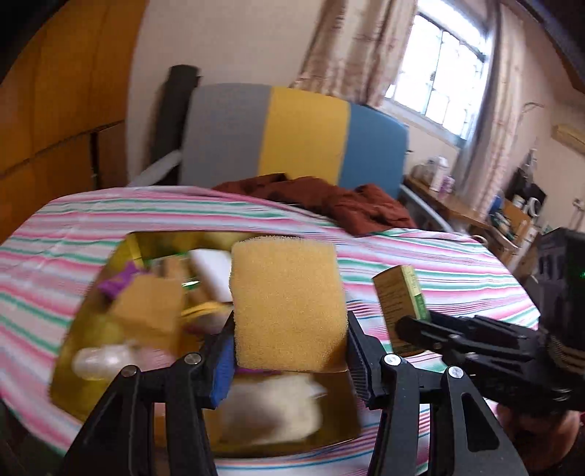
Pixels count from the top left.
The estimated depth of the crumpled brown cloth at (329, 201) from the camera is 50.2 centimeters.
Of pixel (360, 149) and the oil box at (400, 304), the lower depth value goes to the oil box at (400, 304).
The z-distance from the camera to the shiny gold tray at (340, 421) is 14.3 centimeters.
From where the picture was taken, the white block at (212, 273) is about 25.1 centimeters away.
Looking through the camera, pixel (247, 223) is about 44.4 centimeters away.
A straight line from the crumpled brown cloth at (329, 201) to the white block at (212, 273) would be 34.1 centimeters long.
